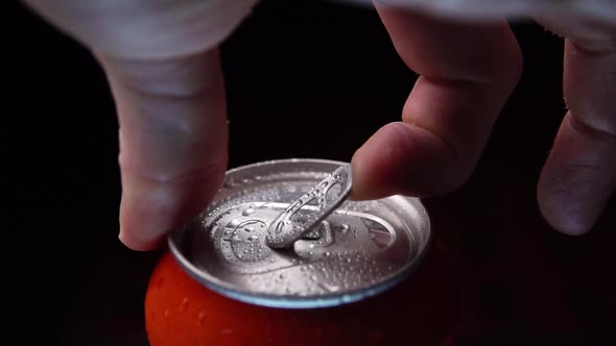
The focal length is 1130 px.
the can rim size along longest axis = 4.7 cm.
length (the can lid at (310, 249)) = 5.6 cm.
